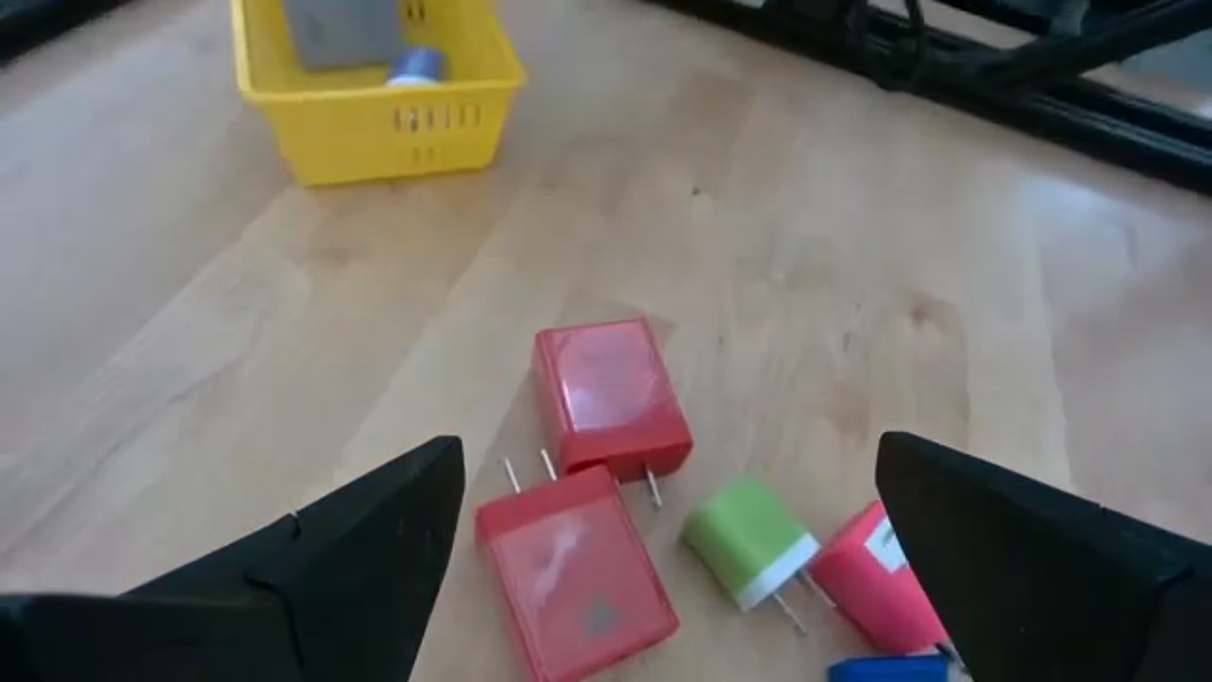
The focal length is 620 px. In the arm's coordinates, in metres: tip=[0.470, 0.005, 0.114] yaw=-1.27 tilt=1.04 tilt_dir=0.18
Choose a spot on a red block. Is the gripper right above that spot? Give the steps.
Red block: pixel (616, 427)
Going straight down, the gripper lands at: (587, 596)
Gap right in the picture: about 0.008 m
Gap up in the picture: about 0.057 m
Picture right, in the arm's axes = (cos(yaw), sin(yaw)) = (cos(-1.27), sin(-1.27)) = (0.296, -0.955)
Picture up, in the arm's axes = (-sin(yaw), cos(yaw)) = (0.955, 0.296)
Move = gap right * picture right + gap up * picture up = 0.008 * (0.296, -0.955) + 0.057 * (0.955, 0.296) = (0.057, 0.009) m
Goal = tip + move = (0.470, 0.005) + (0.057, 0.009) = (0.527, 0.014) m
Length of the move = sqrt(0.057^2 + 0.009^2) = 0.058 m
Lined up (within 0.02 m)? 0.058 >= 0.02, so no
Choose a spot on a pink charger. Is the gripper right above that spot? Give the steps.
Pink charger: pixel (860, 569)
Going straight down, the gripper lands at: (587, 596)
Gap right in the picture: about 0.088 m
Gap up in the picture: about 0.014 m
Picture right, in the arm's axes = (cos(yaw), sin(yaw)) = (cos(-1.27), sin(-1.27)) = (0.296, -0.955)
Picture up, in the arm's axes = (-sin(yaw), cos(yaw)) = (0.955, 0.296)
Move = gap right * picture right + gap up * picture up = 0.088 * (0.296, -0.955) + 0.014 * (0.955, 0.296) = (0.039, -0.080) m
Goal = tip + move = (0.470, 0.005) + (0.039, -0.080) = (0.509, -0.075) m
Length of the move = sqrt(0.039^2 + (-0.080)^2) = 0.089 m
Lined up (within 0.02 m)? 0.089 >= 0.02, so no
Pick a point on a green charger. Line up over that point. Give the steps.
Green charger: pixel (750, 540)
Going straight down, the gripper lands at: (587, 596)
Gap right in the picture: about 0.051 m
Gap up in the picture: about 0.021 m
Picture right, in the arm's axes = (cos(yaw), sin(yaw)) = (cos(-1.27), sin(-1.27)) = (0.296, -0.955)
Picture up, in the arm's axes = (-sin(yaw), cos(yaw)) = (0.955, 0.296)
Move = gap right * picture right + gap up * picture up = 0.051 * (0.296, -0.955) + 0.021 * (0.955, 0.296) = (0.035, -0.042) m
Goal = tip + move = (0.470, 0.005) + (0.035, -0.042) = (0.505, -0.037) m
Length of the move = sqrt(0.035^2 + (-0.042)^2) = 0.055 m
Lined up to begin with (within 0.02 m)? 0.055 >= 0.02, so no
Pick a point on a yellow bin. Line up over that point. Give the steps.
Yellow bin: pixel (360, 129)
Going straight down, the gripper lands at: (587, 596)
Gap right in the picture: about -0.105 m
Gap up in the picture: about 0.183 m
Picture right, in the arm's axes = (cos(yaw), sin(yaw)) = (cos(-1.27), sin(-1.27)) = (0.296, -0.955)
Picture up, in the arm's axes = (-sin(yaw), cos(yaw)) = (0.955, 0.296)
Move = gap right * picture right + gap up * picture up = -0.105 * (0.296, -0.955) + 0.183 * (0.955, 0.296) = (0.144, 0.154) m
Goal = tip + move = (0.470, 0.005) + (0.144, 0.154) = (0.614, 0.159) m
Length of the move = sqrt(0.144^2 + 0.154^2) = 0.211 m
Lined up to begin with (within 0.02 m)? 0.211 >= 0.02, so no
